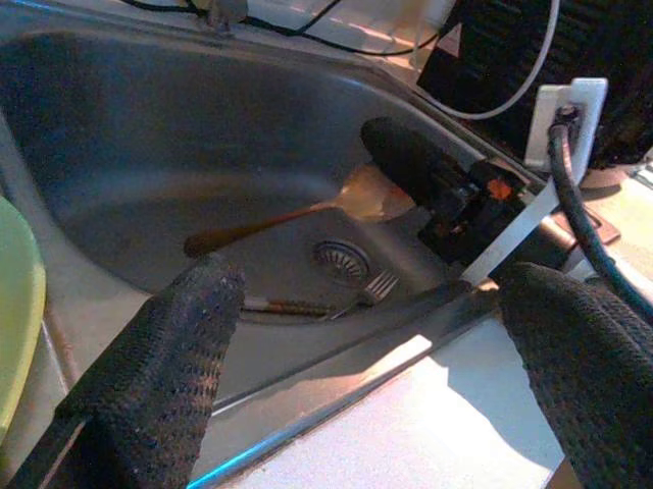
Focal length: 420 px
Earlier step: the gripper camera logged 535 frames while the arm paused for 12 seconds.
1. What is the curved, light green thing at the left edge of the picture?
Part of a green dish, perhaps a plate or bowl
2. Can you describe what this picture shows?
A robot gripper's dark, textured fingers are in front of a metal sink with a few utensils in it, and another dark gripper and some cables are on the right.
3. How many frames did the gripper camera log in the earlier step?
The gripper camera logged 535 frames.
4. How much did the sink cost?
Can't tell from the photo
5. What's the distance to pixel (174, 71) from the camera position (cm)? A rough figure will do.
43
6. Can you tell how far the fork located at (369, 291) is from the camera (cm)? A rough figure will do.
55
